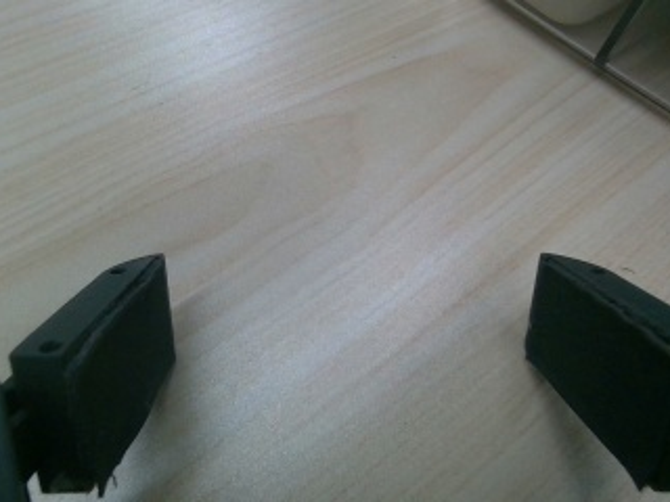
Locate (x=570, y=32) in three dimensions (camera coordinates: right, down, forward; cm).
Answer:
(7.9, -7.4, 15.8)

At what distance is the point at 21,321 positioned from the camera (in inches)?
4.06

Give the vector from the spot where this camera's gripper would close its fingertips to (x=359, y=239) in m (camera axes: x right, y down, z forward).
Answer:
(0.004, -0.011, 0.005)

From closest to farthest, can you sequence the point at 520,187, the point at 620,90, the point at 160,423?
the point at 160,423 → the point at 520,187 → the point at 620,90

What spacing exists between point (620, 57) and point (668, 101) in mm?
22

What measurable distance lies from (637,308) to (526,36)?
12.5 cm

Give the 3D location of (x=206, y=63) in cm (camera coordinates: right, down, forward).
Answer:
(-4.3, -6.2, 14.8)

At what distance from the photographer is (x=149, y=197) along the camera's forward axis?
0.122 meters

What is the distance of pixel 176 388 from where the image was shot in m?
0.098

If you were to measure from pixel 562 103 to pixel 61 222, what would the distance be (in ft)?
0.499

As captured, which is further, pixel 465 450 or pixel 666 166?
pixel 666 166

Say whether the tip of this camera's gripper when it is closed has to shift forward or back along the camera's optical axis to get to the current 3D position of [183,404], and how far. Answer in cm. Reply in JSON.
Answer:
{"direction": "back", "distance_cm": 1.7}

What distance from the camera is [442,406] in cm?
10.0

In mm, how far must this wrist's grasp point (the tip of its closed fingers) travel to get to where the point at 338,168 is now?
35

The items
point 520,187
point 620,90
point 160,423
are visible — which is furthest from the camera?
point 620,90

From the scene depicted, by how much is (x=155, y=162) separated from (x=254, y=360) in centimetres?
6.6

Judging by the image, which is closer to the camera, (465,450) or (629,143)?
(465,450)

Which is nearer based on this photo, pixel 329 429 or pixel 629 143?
pixel 329 429

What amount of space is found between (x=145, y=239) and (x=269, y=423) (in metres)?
0.057

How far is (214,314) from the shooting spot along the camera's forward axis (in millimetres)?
107

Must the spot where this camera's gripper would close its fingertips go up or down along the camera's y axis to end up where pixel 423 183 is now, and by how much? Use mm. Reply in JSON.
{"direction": "up", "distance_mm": 27}

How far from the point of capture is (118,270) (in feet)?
0.263

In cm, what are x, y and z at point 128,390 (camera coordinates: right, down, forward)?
(-3.4, 2.3, 7.2)

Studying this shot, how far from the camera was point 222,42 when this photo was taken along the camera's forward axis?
0.503 feet

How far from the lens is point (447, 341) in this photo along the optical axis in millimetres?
107

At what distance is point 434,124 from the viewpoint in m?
0.139
